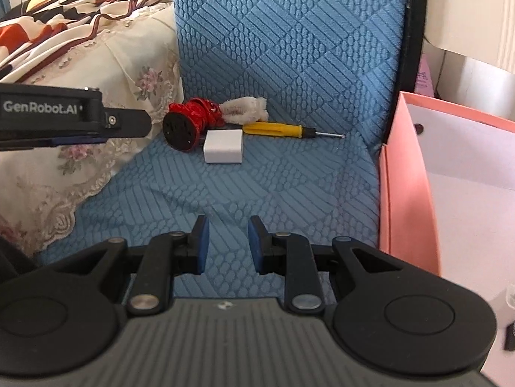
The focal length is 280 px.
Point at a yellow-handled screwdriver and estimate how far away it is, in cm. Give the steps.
Pixel: (260, 127)
Endpoints: (242, 127), (344, 134)
Span in the image = sqrt((344 - 242)**2 + (134 - 127)**2) = 102 px
Actual span ~ 15.3 cm
Distance = focal length * actual span / span in the image = 280 * 15.3 / 102 = 42.0 cm
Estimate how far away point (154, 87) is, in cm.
40.9
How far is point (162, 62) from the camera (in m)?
0.41
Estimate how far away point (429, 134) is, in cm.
28.5
